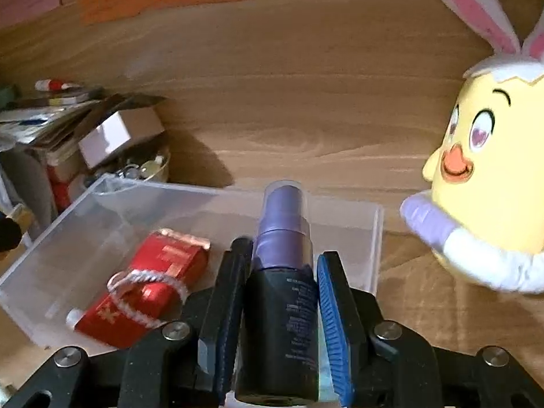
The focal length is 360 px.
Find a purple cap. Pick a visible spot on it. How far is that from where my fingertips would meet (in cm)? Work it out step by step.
Where the fingertips would meet: at (279, 274), depth ≈ 12.9 cm
Purple cap: at (281, 244), depth ≈ 11.8 cm
Ahead = object depth - fingertip depth = 11.8 - 12.9 = -1.1 cm
Right of the fingertips ≈ 0.1 cm
Down from the fingertips ≈ -1.3 cm
Straight-line distance = √(ahead² + right² + down²) = √((-1.1)² + 0.1² + (-1.3)²) = 1.7 cm
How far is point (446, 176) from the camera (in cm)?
24.8
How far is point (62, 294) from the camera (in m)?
0.260
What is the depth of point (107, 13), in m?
0.348
